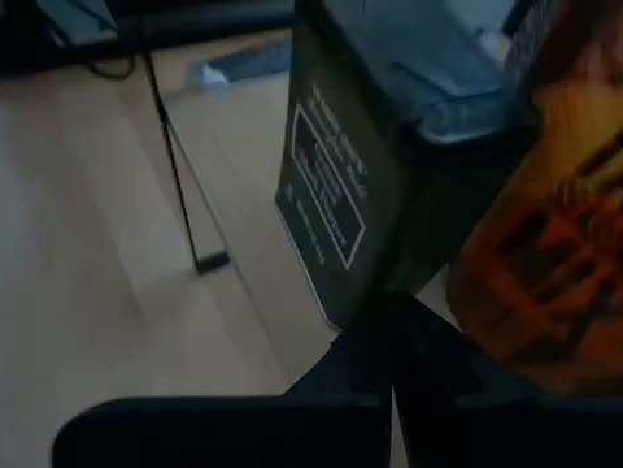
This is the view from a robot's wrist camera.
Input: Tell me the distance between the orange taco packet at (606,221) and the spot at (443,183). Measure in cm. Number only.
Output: 3.9
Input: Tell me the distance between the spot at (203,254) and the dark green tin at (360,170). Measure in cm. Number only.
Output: 23.7
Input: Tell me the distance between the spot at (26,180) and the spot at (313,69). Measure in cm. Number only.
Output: 30.8
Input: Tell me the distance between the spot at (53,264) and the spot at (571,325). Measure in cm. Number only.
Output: 30.0
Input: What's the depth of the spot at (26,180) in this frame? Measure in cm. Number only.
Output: 32.0
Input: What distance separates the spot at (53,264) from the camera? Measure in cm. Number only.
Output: 28.8
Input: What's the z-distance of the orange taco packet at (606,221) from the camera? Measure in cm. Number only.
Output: 8.0
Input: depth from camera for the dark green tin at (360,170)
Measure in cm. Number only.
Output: 8.4
